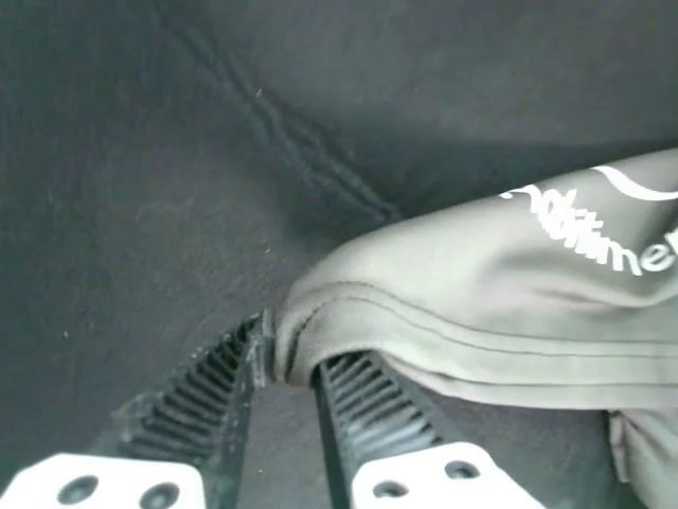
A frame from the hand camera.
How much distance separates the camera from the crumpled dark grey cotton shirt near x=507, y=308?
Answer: 16.0 centimetres
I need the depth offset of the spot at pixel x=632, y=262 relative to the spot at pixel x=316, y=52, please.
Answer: -4.5 centimetres
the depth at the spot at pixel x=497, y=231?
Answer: 15.9 centimetres
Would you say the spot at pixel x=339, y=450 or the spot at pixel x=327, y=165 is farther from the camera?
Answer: the spot at pixel x=327, y=165
